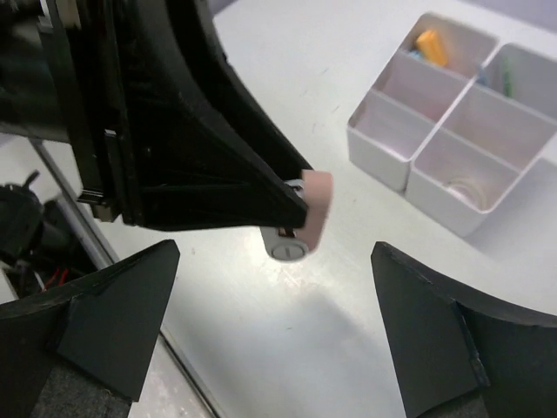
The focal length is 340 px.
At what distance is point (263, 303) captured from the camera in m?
0.41

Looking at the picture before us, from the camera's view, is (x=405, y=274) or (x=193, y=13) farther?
(x=193, y=13)

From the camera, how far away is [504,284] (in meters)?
0.36

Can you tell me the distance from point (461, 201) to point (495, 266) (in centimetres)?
9.4

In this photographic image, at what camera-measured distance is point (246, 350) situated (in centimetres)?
38.4

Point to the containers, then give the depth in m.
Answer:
(380,151), 0.397 m

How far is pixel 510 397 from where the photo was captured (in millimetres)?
61

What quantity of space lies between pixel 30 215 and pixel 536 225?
58.4 cm

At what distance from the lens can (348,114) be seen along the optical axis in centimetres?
51.1

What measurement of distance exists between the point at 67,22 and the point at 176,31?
0.150ft

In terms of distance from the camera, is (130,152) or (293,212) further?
(293,212)

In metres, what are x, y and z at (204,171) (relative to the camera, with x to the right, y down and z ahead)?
(-0.035, -0.015, 0.148)

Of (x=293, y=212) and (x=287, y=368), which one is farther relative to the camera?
(x=287, y=368)

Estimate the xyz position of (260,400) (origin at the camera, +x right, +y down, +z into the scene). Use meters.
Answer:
(-0.027, 0.204, 0.358)

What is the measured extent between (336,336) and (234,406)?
0.429ft

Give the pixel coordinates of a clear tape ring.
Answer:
(466, 192)

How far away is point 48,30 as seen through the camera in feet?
0.36

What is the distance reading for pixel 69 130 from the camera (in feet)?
0.43

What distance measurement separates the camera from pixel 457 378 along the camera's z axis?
0.07 metres
